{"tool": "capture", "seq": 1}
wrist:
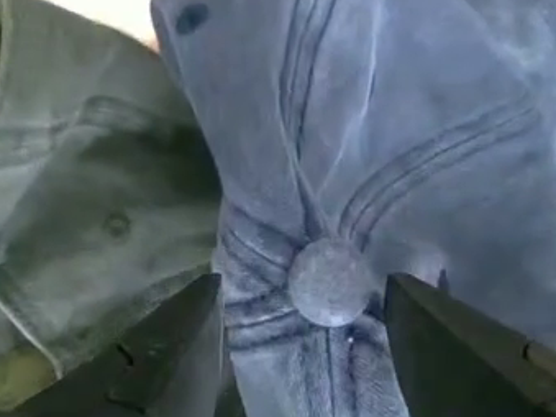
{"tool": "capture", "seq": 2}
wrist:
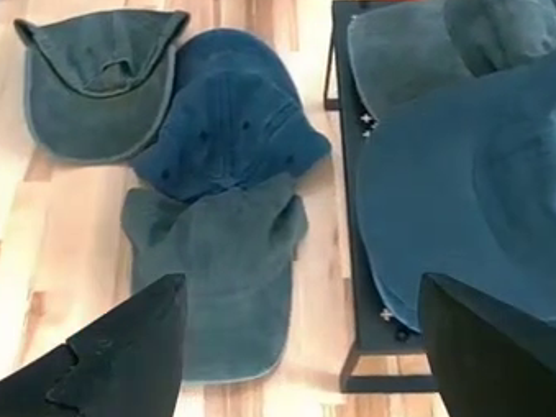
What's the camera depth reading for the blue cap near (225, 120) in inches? Somewhere near 22.9 in.
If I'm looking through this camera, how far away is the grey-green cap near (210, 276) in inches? Depth: 18.4 in.
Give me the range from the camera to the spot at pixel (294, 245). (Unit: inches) 20.9 in from the camera.
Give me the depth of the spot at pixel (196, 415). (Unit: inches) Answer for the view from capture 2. Somewhere near 18.6 in.
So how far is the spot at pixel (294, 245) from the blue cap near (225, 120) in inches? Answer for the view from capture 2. Close to 6.3 in.
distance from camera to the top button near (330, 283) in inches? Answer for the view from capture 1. 4.8 in, roughly.
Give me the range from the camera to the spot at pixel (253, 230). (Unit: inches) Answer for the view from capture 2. The camera is 18.8 in from the spot at pixel (253, 230).
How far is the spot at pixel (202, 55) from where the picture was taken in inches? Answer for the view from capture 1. Looks like 5.2 in.
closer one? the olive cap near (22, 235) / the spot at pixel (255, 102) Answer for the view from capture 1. That would be the spot at pixel (255, 102).
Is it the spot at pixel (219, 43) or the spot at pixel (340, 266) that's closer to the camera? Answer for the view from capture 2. It's the spot at pixel (340, 266).
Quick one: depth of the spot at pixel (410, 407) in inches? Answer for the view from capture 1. Looks like 3.7 in.
